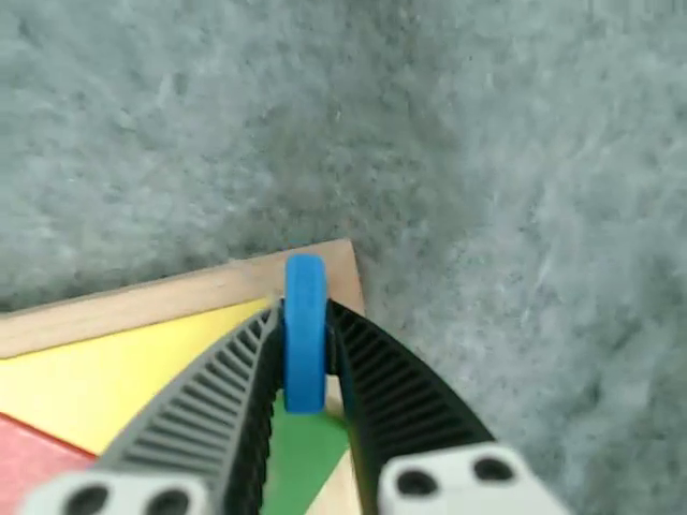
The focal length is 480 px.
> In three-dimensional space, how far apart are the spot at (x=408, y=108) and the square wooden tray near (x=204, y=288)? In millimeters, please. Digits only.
77
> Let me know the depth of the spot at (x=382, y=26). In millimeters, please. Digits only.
136
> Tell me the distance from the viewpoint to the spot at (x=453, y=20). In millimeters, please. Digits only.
139
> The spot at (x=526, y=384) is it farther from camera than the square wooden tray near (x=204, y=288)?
yes
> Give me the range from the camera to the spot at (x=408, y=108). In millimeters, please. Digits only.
140
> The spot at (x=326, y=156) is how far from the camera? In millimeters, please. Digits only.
138
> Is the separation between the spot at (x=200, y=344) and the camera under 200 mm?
yes
